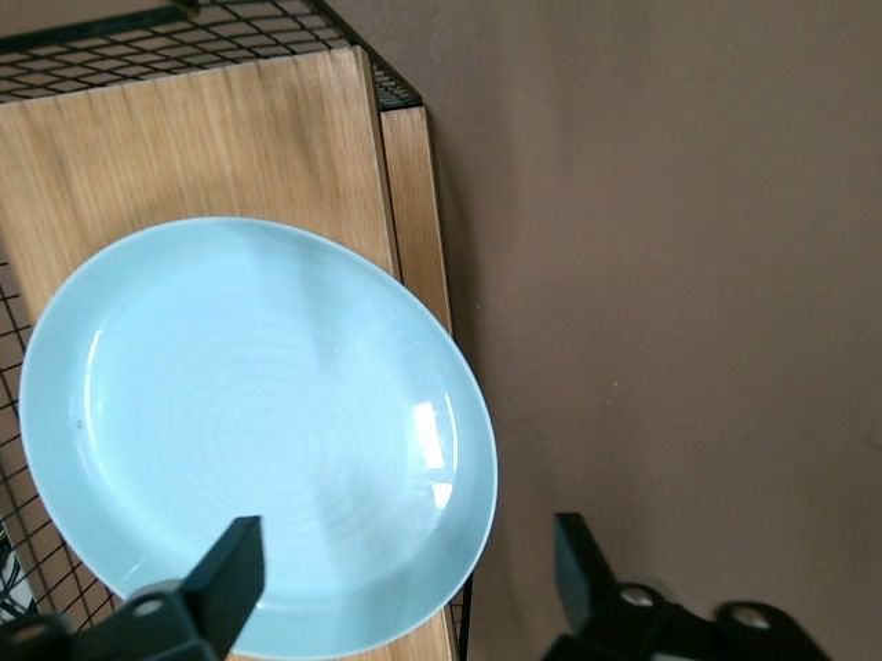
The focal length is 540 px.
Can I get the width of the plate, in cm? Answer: 17.0
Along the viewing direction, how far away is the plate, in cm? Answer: 19.5
